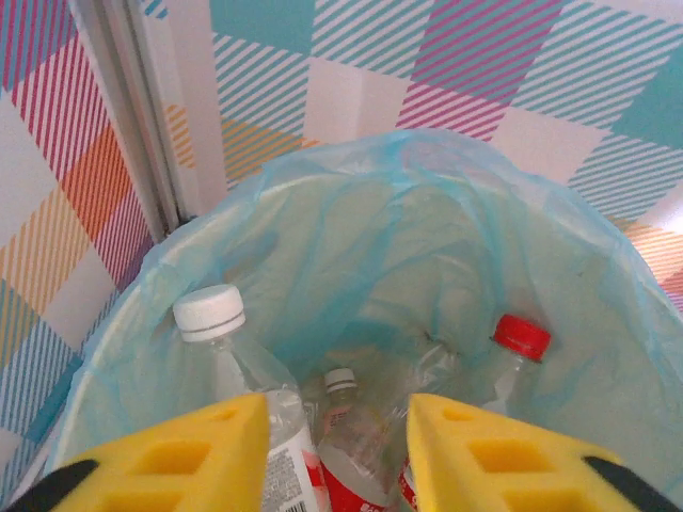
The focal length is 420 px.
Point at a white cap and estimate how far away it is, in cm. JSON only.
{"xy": [209, 313], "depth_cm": 16.7}
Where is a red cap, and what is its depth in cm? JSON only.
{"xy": [521, 336], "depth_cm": 24.5}
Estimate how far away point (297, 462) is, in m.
0.193
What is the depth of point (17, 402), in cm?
37.4
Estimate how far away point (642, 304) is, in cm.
19.6
